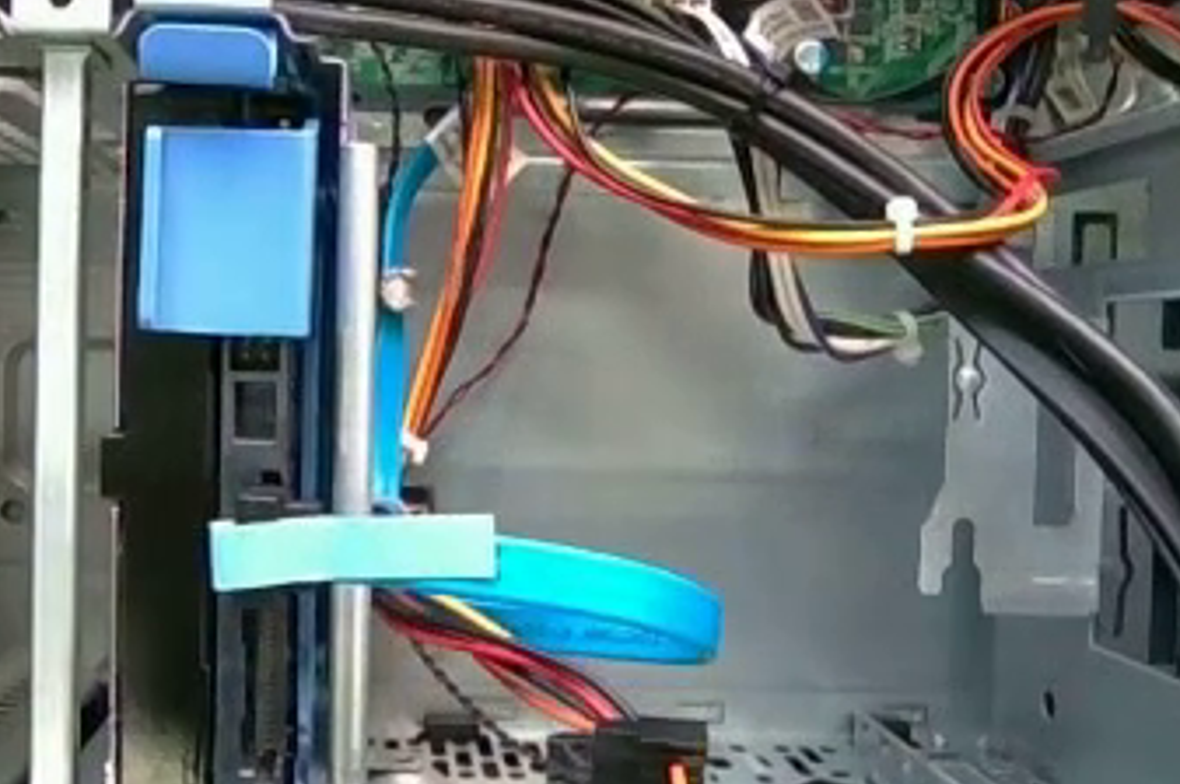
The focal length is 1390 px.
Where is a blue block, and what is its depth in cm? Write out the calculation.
Location: (225, 239)
Edge pixels: (227, 131), (227, 334)
Apparent size = 334 - 131 = 203 px
Physical size ≈ 2.6 cm
Depth = focal length * physical size / apparent size = 1390 * 2.6 / 203 = 17.8 cm
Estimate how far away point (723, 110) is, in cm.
25.7
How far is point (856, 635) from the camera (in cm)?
33.7
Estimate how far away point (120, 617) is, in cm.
17.9
